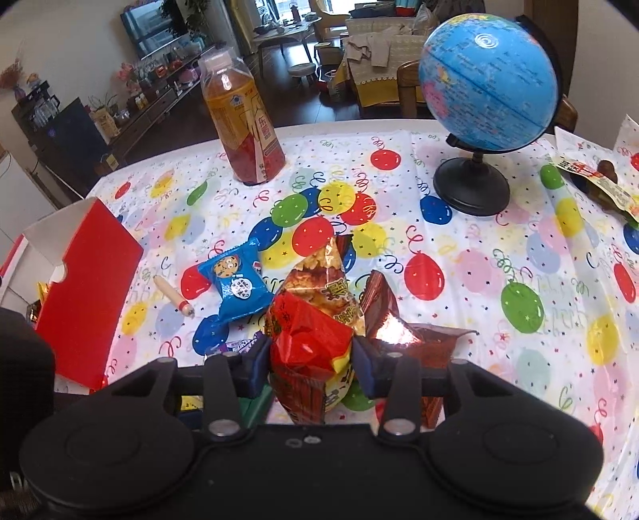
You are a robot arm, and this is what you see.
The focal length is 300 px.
> Is point (435, 35) in excess of 20in from the lens?
No.
> Now determine: point (349, 88) or point (262, 84), which is farther from the camera?
Point (262, 84).
> Camera distance of point (399, 178)?
13in.
> Point (458, 370) or point (473, 40), farther from camera?
Point (473, 40).
> distance from camera to point (360, 109)?
66in.
